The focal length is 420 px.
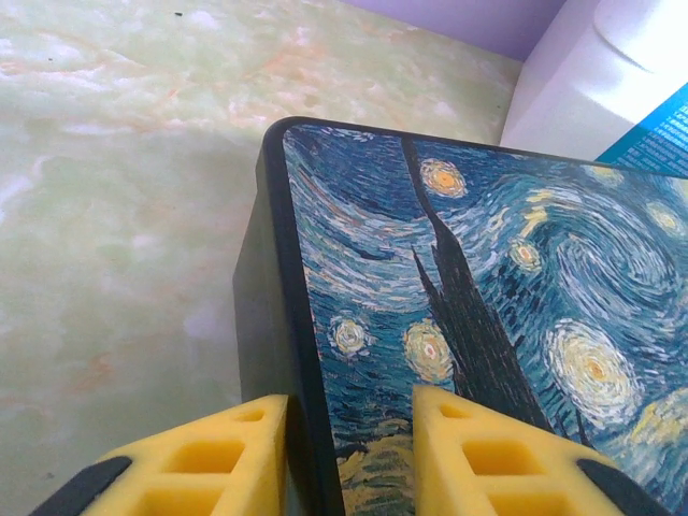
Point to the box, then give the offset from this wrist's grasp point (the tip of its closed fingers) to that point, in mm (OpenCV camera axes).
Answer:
[484, 302], offset (37, -18, 19)

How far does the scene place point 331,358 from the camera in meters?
0.092

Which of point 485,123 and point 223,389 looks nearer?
point 223,389

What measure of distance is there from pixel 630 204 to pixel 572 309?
71 mm

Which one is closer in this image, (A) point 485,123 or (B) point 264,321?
(B) point 264,321

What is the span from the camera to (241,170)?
0.212 meters

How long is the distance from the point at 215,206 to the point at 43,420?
0.105 meters

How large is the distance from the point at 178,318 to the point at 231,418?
9.7 centimetres

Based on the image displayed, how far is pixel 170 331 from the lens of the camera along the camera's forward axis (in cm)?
16.0

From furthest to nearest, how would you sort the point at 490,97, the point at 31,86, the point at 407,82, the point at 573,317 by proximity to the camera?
the point at 490,97, the point at 407,82, the point at 31,86, the point at 573,317

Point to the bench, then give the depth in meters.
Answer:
(109,215), 0.176 meters

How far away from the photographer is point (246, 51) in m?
0.262

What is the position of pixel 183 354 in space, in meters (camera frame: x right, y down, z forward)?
(-0.060, 0.036, 0.157)

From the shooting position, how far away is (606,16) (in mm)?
225

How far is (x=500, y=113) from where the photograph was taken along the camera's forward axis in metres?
0.329

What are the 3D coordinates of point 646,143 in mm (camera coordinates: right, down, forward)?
(183, -69, 253)

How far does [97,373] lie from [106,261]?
0.044 metres

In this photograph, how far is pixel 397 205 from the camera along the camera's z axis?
12.2cm

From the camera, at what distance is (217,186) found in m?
0.202
